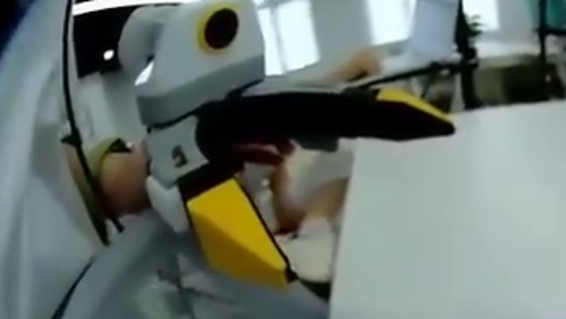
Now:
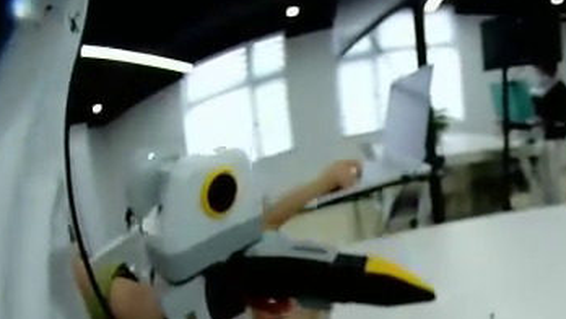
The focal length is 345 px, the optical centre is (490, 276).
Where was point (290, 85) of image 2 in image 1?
[312, 2]
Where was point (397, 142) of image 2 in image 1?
[425, 34]
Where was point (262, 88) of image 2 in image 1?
[283, 8]
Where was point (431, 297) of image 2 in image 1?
[450, 130]
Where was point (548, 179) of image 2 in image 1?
out of view
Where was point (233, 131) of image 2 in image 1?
hidden
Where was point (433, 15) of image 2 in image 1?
out of view
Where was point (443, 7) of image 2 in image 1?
out of view
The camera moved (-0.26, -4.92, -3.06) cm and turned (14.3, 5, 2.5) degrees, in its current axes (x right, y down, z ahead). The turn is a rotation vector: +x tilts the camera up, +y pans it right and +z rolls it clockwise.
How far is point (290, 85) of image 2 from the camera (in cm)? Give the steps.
Same point in image 1: (312, 2)
Lens distortion: too large to triangulate
Depth ≈ 290.5 cm
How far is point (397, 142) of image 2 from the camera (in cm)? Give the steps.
Same point in image 1: (425, 34)
Lens distortion: too large to triangulate
Depth ≈ 82.7 cm
